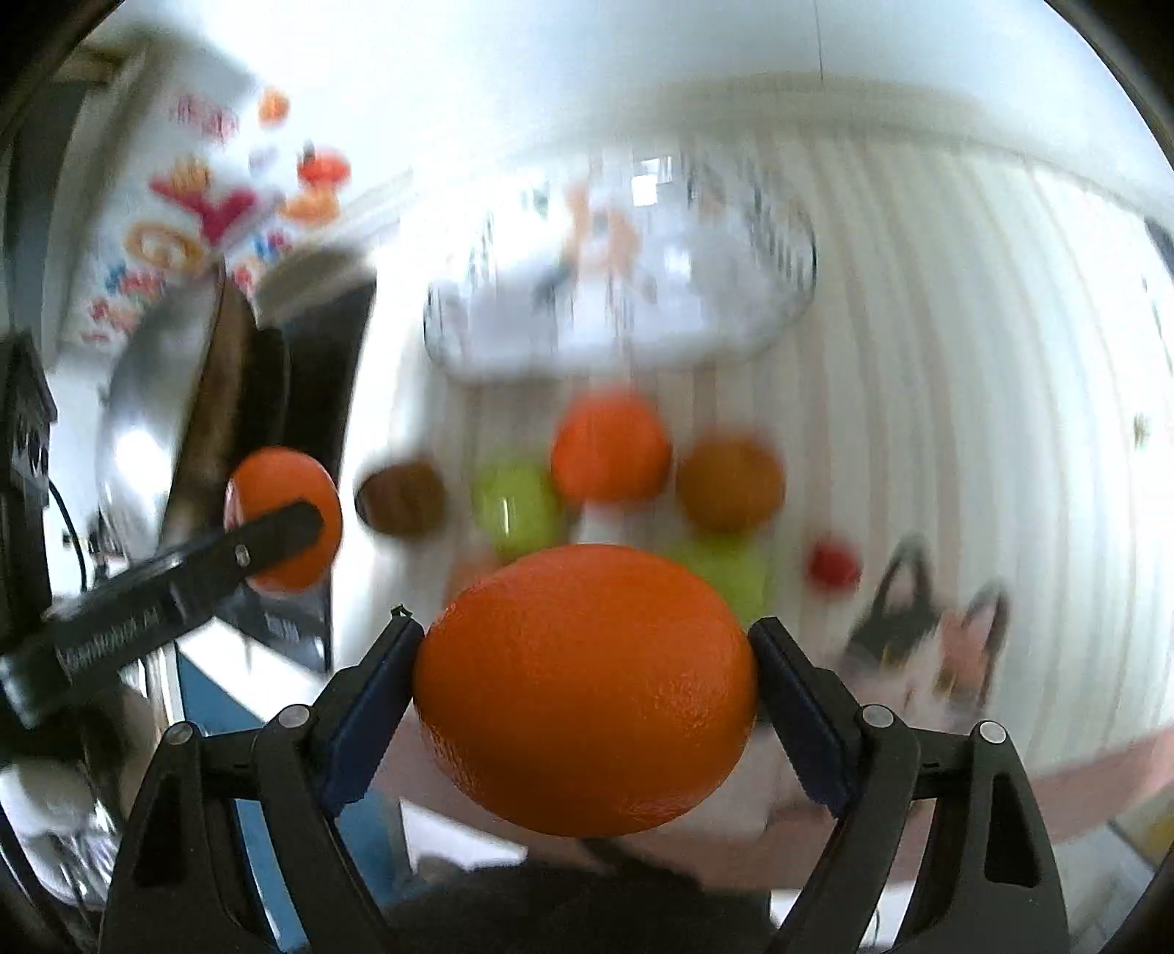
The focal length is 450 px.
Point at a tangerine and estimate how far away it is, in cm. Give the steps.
Location: (610, 448)
Edge pixels: (552, 446), (672, 446)
Size in the image = 672 - 552 = 120 px
Physical size ~ 6.3 cm
Distance = focal length * physical size / size in the image = 450 * 6.3 / 120 = 23.6 cm
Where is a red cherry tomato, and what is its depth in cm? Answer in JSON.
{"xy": [833, 565], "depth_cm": 21.1}
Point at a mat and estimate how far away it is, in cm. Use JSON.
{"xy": [954, 366], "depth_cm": 19.2}
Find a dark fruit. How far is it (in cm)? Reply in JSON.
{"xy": [400, 495], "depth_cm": 27.4}
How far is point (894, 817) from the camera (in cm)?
4.2
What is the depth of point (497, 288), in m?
0.310
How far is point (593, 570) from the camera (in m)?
0.098
